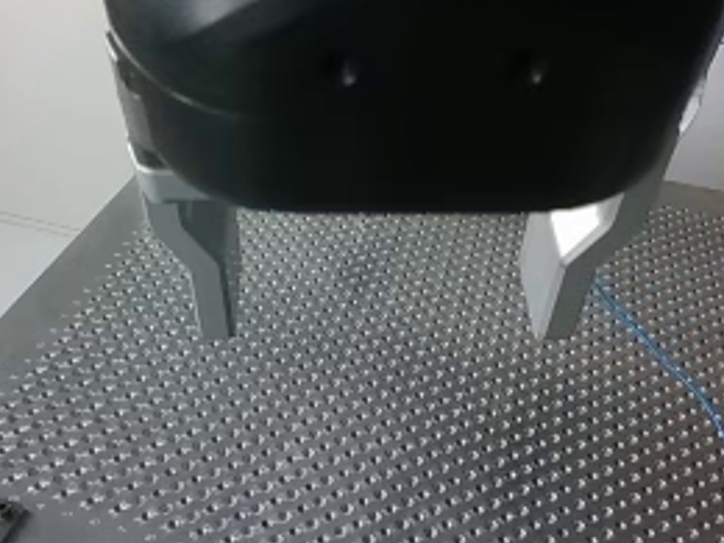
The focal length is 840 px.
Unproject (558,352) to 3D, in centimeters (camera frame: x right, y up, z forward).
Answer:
(17.5, -7.2, 76.4)

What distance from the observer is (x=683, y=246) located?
93.3cm

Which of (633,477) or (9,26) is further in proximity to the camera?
(9,26)

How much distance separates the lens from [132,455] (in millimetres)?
614

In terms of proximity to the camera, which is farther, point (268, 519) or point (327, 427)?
point (327, 427)

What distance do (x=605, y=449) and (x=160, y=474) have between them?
1.130 ft

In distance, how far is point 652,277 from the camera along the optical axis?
2.877ft

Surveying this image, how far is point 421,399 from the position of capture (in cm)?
69.7

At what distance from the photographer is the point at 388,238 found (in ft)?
2.89

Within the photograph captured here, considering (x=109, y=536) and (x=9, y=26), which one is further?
(x=9, y=26)

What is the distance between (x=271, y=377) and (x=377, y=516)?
0.513 feet

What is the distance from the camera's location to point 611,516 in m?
0.62

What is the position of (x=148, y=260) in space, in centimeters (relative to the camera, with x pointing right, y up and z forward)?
(-20.5, 1.1, 80.4)

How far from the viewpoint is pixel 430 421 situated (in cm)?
67.6

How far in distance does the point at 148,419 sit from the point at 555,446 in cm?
31.7

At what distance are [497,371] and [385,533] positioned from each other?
0.664 ft

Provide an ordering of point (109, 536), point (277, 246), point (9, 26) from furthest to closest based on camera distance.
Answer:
point (9, 26)
point (277, 246)
point (109, 536)

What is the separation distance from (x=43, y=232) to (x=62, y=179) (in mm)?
185

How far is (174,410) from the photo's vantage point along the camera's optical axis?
65.5 centimetres

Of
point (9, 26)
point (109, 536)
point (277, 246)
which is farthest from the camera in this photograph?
point (9, 26)

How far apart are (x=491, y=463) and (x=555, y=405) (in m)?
0.09

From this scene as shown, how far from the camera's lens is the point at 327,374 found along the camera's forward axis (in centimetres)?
70.6

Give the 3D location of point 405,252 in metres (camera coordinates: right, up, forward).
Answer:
(0.044, 0.020, 0.866)
